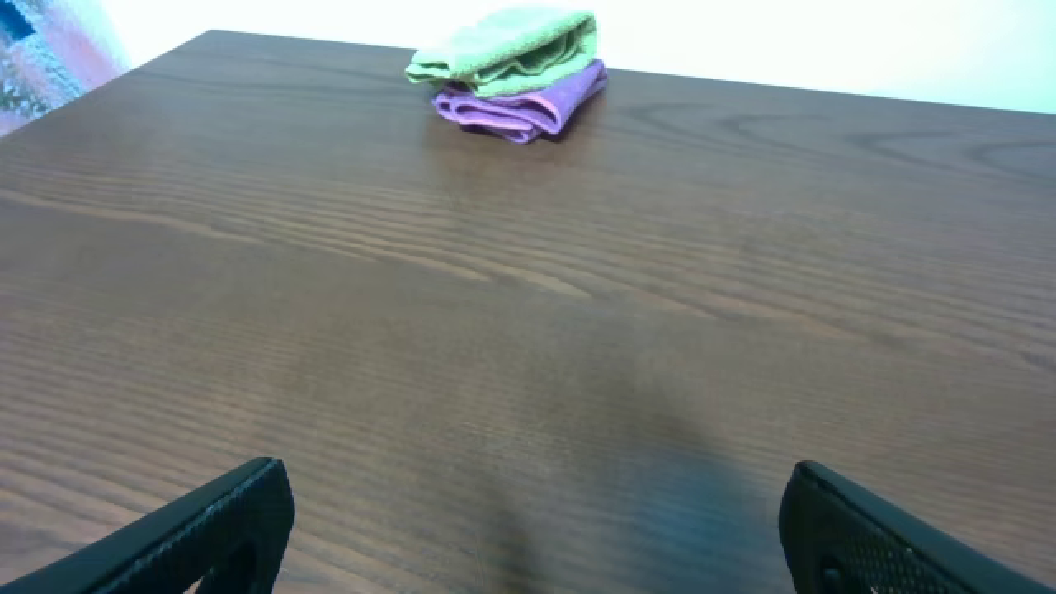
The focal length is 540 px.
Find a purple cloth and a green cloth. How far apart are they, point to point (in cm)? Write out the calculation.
Purple cloth: at (515, 116), depth ≈ 43.9 cm
Green cloth: at (530, 47), depth ≈ 43.9 cm
Gap in the image plane ≈ 5.9 cm
Depth gap = 43.9 − 43.9 = 0.0 cm
Distance = √(gap in the image plane² + depth gap²) = √(5.9² + 0.0²) = 5.9 cm
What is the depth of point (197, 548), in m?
0.070
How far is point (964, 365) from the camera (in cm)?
29.0
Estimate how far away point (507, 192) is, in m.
0.404
